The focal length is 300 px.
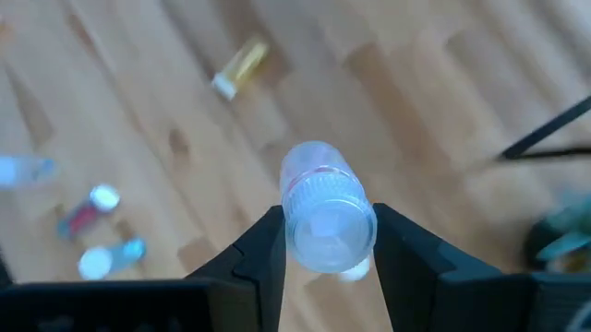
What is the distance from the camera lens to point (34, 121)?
1.119 ft

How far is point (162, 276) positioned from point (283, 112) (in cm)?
22.0

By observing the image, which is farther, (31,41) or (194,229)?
(31,41)

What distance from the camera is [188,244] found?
0.320 m

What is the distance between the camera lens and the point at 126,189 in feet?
1.076

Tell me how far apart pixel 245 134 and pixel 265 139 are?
2.3cm

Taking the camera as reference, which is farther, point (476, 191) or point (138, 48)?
point (138, 48)

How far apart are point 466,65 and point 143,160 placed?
353 mm

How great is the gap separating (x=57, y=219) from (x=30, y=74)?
17.1cm

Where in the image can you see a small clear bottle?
[321, 211]

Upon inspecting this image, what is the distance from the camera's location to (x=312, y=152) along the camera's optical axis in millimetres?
139

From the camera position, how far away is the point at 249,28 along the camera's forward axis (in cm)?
31.9

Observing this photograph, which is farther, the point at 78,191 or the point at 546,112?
the point at 78,191

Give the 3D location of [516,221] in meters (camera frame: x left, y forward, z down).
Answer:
(-0.211, 0.292, 0.054)

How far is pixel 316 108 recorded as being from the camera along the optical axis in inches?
12.22

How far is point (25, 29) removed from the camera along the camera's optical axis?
13.56 inches

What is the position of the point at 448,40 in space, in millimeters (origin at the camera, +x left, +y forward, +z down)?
(-148, 299, -128)

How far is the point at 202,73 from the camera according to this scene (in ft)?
1.058
